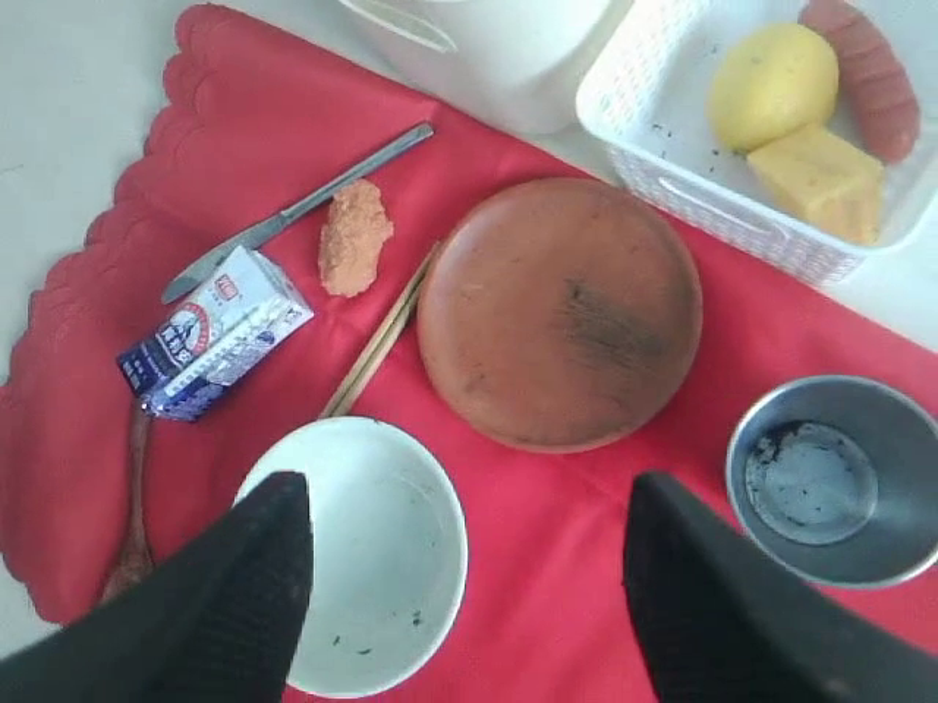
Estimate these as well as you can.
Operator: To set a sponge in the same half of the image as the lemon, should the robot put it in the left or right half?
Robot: right
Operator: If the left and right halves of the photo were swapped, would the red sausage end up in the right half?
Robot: no
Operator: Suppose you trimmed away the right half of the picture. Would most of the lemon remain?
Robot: no
